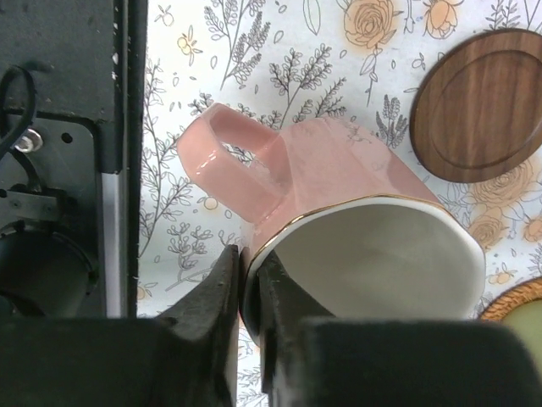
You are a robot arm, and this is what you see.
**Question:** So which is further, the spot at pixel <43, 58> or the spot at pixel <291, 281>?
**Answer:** The spot at pixel <43, 58>.

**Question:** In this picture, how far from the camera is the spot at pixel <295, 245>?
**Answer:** 6.6 inches.

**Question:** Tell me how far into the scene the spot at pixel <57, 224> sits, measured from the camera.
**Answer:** 8.7 inches.

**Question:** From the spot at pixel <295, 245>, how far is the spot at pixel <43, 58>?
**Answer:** 6.4 inches.

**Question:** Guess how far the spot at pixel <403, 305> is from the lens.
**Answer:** 6.4 inches.

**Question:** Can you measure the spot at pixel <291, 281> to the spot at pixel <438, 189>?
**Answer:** 7.3 inches.

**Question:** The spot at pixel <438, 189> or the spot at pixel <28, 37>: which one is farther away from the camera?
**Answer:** The spot at pixel <438, 189>.

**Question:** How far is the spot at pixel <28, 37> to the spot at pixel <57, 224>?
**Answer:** 4.2 inches.

